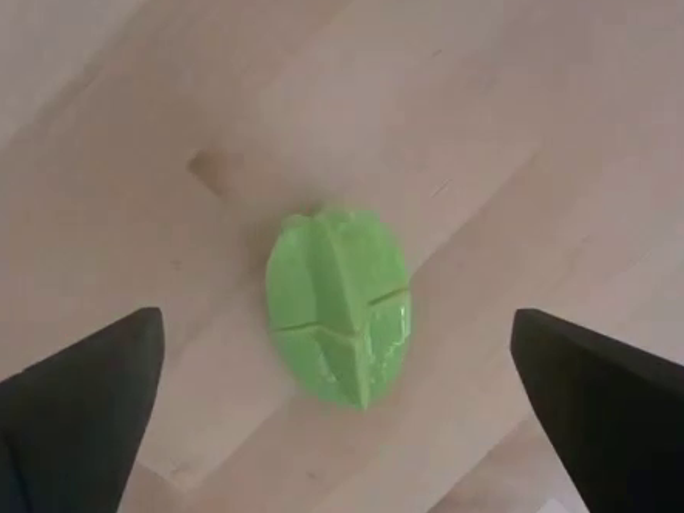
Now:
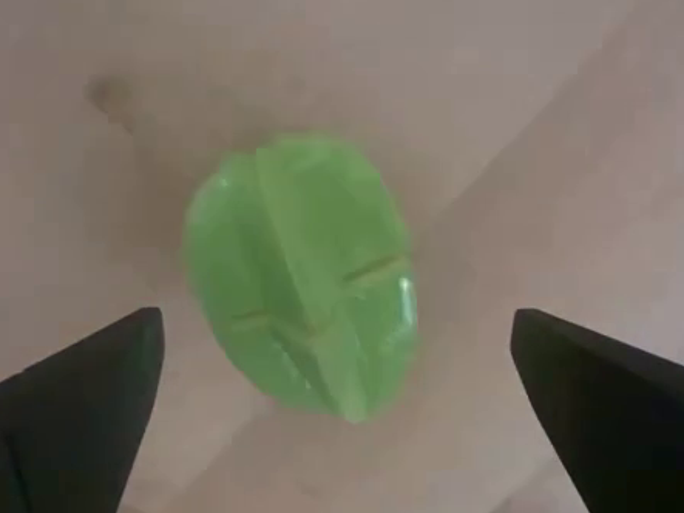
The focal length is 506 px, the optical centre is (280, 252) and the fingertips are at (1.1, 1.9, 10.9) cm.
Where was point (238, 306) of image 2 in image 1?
[296, 319]
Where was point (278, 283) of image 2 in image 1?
[334, 301]
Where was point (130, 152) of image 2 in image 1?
[220, 211]
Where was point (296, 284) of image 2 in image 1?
[347, 299]
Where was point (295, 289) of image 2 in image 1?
[346, 303]
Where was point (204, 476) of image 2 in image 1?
[234, 459]
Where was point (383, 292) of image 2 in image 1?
[390, 315]
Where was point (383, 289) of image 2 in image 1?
[390, 313]
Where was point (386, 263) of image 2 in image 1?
[394, 295]
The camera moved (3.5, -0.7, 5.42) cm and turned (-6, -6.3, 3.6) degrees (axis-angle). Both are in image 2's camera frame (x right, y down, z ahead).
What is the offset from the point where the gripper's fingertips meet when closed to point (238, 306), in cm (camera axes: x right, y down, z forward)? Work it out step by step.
In image 1: (296, 319)
Lens distortion: small
With the camera's turn undone = (296, 319) rotated by (6, 6.3, -3.6) degrees = (354, 263)
Shift in x = 354 - 238 = 116 px
Pixels from centre = 354 - 280 = 74 px
Depth = (focal length · move right - pixels from centre · move ahead) / shift = (506 · 3.5 - 74 · 5.42) / 116 = (1771 - 401.08) / 116 = 1369.92 / 116 = 11.8 cm
Right of the camera = (x - centre x) · depth / focal length = (238 - 280) · 11.8 / 506 = -1.0 cm
Down from the camera = (y - centre y) · depth / focal length = (306 - 252) · 11.8 / 506 = 1.3 cm
From the fingertips = (right, down, depth) - fingertips = (-1.0, 1.3, 11.8) - (1.1, 1.9, 10.9) = (-2.1, -0.6, 0.9) cm
Between the fingers? maybe
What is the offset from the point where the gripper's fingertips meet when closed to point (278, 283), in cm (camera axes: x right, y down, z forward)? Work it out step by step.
In image 1: (334, 301)
Lens distortion: small
With the camera's turn undone = (334, 301) rotated by (6, 6.3, -3.6) degrees = (392, 243)
Shift in x = 392 - 278 = 114 px
Pixels from centre = 392 - 280 = 112 px
Depth = (focal length · move right - pixels from centre · move ahead) / shift = (506 · 3.5 - 112 · 5.42) / 114 = (1771 - 607.04) / 114 = 1163.96 / 114 = 10.2 cm
Right of the camera = (x - centre x) · depth / focal length = (278 - 280) · 10.2 / 506 = 0.0 cm
Down from the camera = (y - centre y) · depth / focal length = (283 - 252) · 10.2 / 506 = 0.6 cm
From the fingertips = (right, down, depth) - fingertips = (0.0, 0.6, 10.2) - (1.1, 1.9, 10.9) = (-1.1, -1.3, -0.7) cm
Between the fingers? maybe
